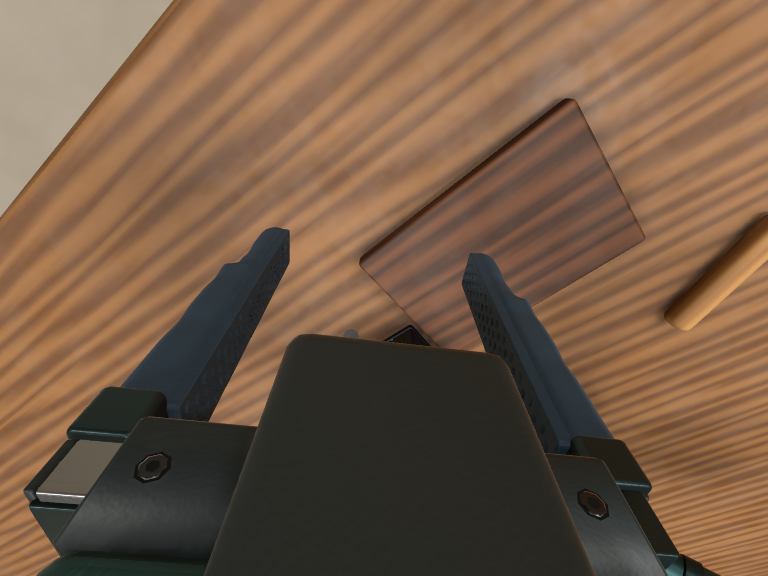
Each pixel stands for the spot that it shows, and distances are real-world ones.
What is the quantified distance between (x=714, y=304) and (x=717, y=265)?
0.125 feet

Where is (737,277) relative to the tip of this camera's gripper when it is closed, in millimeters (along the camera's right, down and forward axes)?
(334, 4, 174)

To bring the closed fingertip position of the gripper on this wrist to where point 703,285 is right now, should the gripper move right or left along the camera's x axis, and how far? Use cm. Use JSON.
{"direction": "right", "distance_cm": 31.7}

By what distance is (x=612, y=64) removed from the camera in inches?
10.89

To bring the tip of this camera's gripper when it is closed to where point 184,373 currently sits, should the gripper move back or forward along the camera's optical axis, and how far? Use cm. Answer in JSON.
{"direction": "back", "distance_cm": 8.5}

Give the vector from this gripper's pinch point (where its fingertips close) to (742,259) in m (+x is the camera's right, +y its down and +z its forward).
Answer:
(0.333, -0.012, 0.168)

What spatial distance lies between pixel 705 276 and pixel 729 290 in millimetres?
22

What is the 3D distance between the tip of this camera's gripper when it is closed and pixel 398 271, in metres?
0.18

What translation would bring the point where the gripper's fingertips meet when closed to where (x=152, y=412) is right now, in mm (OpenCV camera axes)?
(-42, 38, -97)

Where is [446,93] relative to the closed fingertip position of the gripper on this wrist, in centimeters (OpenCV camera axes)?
(5.1, -13.9, 11.9)

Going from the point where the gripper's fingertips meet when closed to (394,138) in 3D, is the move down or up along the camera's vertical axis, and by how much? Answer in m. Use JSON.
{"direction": "up", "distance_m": 0.110}

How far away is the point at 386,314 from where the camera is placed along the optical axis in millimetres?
394

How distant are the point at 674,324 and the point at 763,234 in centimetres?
10.6

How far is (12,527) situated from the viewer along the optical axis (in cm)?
62.1

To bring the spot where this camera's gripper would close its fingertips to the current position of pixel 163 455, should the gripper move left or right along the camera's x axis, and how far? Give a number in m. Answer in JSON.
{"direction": "left", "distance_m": 0.031}

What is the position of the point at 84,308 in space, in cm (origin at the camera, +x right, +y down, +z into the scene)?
(-32.2, 2.2, 39.2)

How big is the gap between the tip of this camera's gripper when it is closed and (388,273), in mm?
180

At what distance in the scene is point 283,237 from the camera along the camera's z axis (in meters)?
0.15

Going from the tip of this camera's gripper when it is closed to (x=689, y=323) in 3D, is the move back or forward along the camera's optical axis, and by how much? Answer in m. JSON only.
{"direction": "forward", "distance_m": 0.201}

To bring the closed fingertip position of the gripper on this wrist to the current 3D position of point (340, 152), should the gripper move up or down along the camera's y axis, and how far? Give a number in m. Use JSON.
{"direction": "up", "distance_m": 0.101}
